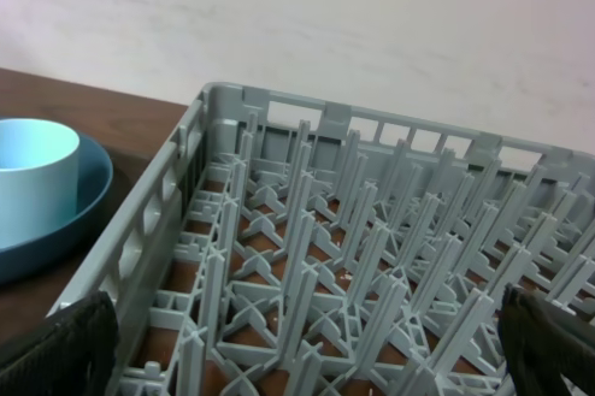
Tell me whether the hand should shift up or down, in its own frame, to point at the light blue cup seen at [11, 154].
The gripper should go down.
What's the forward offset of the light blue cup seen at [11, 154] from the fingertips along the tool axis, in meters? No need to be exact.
That'd be 0.20m.
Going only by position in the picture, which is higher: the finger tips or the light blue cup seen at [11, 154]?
In the picture, the light blue cup seen at [11, 154] appears higher than the finger tips.
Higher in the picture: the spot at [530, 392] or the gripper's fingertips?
The gripper's fingertips are higher in the picture.
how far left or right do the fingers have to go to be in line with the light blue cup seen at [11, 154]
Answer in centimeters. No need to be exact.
Estimate: 22cm left.
